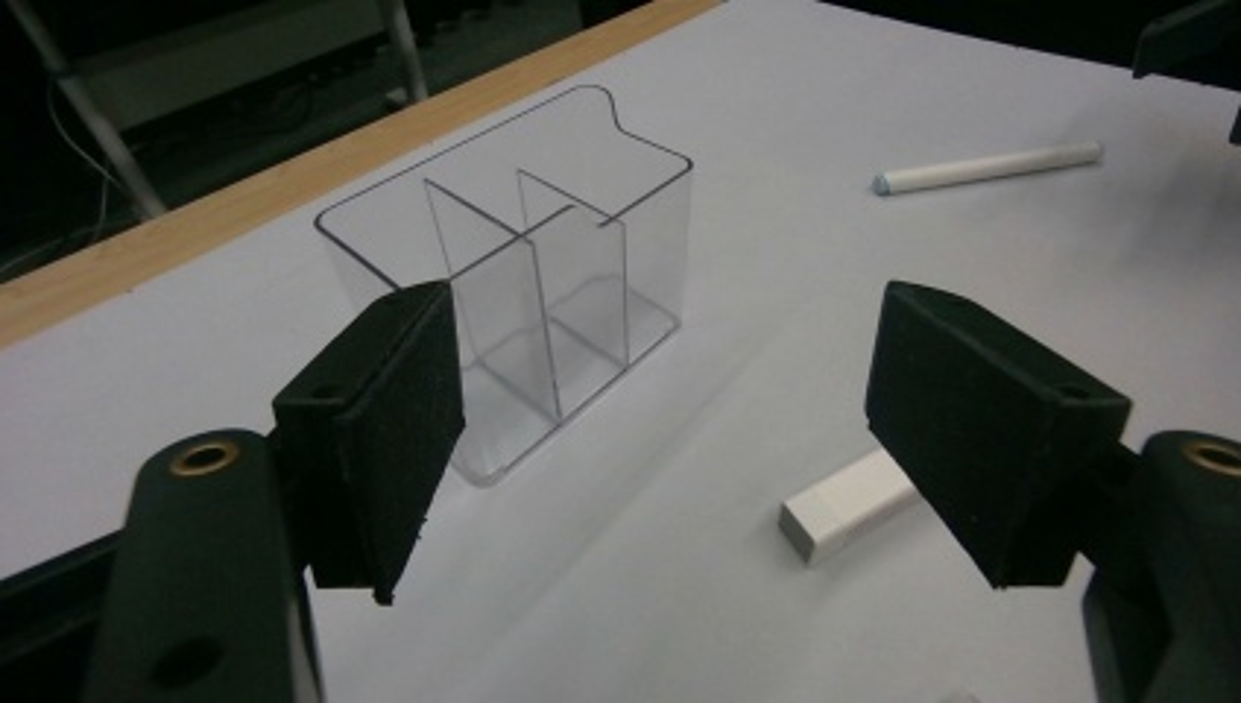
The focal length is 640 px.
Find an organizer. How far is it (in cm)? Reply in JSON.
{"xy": [557, 285], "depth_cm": 21.9}
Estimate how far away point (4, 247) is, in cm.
146.9
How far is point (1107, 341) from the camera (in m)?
0.292
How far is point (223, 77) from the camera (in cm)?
149.5
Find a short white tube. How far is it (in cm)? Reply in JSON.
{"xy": [1058, 156], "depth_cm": 38.5}
